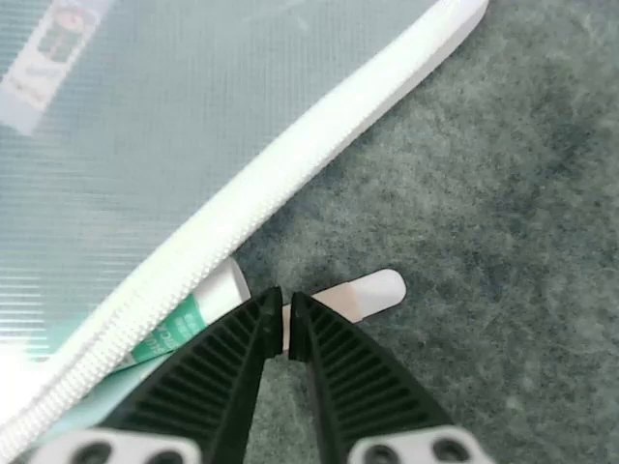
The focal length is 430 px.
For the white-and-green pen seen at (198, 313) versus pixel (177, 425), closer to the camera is pixel (177, 425).
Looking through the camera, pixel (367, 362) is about 9.9 cm away.
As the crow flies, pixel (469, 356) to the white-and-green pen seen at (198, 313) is 8.6 cm.
